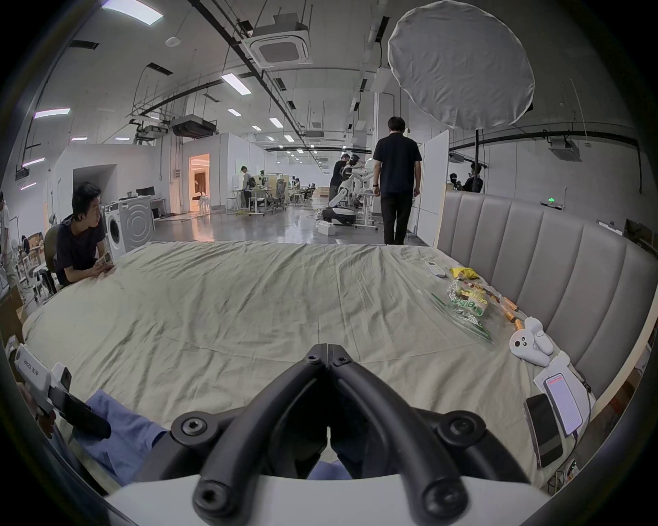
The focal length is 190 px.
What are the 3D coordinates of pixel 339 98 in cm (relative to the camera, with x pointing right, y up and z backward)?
(36.0, 604.3, -546.8)

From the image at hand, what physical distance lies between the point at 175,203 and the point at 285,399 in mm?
8280

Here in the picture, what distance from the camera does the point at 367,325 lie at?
1.400 feet

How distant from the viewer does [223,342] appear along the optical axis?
33.7cm

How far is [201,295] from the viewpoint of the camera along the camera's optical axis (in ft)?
1.59

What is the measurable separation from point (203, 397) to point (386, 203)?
2.16m

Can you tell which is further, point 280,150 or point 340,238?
point 280,150

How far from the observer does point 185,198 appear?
589.7cm

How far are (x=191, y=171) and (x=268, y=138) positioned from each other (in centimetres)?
336.8

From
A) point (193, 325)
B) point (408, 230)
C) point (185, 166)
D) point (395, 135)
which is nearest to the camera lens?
point (193, 325)

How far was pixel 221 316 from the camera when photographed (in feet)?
1.36

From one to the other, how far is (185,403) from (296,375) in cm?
29.7

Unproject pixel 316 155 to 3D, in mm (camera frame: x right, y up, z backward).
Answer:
(-485, 4065, -6648)

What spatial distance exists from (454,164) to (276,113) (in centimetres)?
792.7

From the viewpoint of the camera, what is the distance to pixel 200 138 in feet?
17.35

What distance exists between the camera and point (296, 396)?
0.06m

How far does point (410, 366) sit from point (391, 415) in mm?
324

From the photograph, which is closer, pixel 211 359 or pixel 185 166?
pixel 211 359

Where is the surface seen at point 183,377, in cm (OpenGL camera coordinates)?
(-25.5, -20.0, -23.8)

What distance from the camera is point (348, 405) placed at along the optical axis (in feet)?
0.23

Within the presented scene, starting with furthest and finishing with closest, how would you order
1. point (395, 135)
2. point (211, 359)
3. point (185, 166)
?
point (185, 166)
point (395, 135)
point (211, 359)

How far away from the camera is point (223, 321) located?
40.0 centimetres

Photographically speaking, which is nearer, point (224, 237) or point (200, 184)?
point (224, 237)
